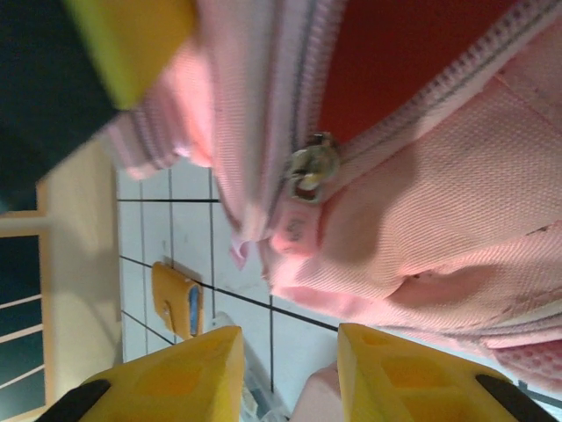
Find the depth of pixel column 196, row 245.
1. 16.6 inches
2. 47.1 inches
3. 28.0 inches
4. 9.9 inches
1. 16.6 inches
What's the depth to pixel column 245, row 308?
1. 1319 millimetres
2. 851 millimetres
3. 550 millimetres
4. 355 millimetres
4. 355 millimetres
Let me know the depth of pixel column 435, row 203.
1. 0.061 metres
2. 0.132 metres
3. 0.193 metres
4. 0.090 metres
4. 0.090 metres
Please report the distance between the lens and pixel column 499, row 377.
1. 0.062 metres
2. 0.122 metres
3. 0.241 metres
1. 0.062 metres
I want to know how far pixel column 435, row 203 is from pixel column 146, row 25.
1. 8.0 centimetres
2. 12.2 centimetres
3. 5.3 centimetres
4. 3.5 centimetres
1. 8.0 centimetres
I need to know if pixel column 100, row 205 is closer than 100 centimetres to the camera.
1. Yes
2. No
1. Yes
